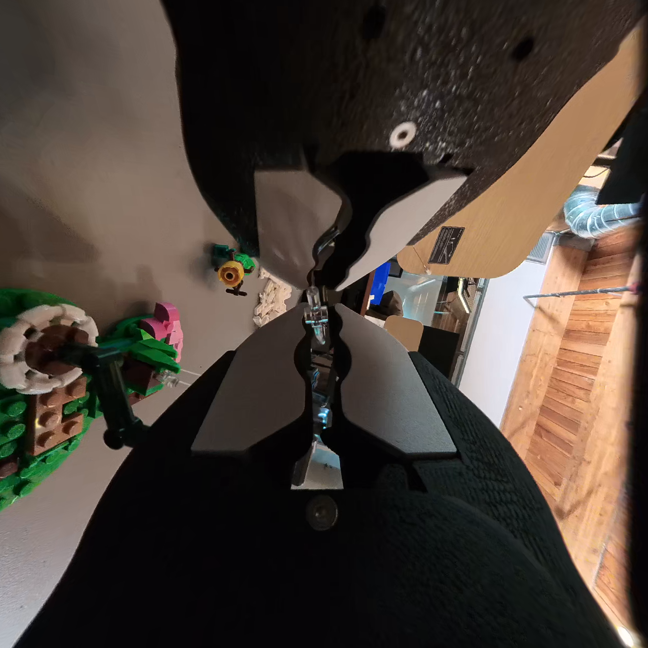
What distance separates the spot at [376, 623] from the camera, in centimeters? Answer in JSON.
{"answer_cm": 3.8}
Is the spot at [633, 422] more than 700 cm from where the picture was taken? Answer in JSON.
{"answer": false}
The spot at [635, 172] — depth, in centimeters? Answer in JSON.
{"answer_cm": 55.4}
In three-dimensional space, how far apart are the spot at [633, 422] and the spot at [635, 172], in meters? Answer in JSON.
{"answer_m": 4.470}
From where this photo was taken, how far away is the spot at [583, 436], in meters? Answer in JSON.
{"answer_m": 2.506}
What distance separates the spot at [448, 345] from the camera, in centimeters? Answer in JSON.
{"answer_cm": 157.0}
